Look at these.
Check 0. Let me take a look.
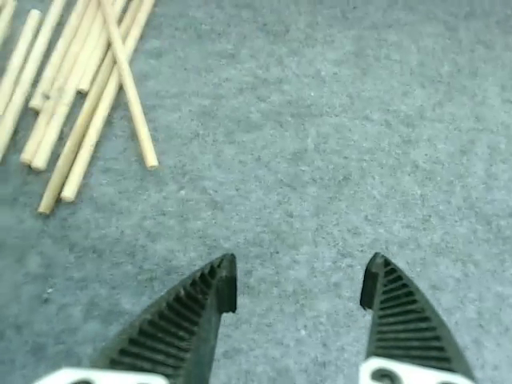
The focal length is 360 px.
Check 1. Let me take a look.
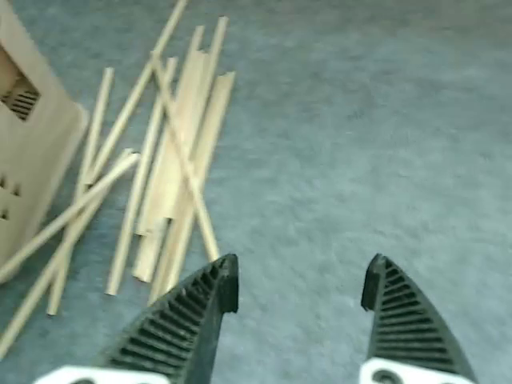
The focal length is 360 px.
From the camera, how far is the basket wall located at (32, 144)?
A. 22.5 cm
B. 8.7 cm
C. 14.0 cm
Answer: A
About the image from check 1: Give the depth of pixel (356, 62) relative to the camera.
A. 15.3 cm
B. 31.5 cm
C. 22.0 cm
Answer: B
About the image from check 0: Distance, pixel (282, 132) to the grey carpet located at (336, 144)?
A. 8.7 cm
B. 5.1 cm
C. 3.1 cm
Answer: C
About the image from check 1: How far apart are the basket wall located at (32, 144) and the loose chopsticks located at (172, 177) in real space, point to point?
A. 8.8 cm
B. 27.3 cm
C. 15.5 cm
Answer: A
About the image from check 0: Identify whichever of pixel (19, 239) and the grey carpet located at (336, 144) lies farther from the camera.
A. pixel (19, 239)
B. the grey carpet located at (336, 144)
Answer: B
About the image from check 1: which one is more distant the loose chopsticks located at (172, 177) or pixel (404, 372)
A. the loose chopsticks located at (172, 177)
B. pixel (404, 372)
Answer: A
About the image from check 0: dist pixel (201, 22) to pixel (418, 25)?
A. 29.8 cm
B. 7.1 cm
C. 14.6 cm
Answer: C
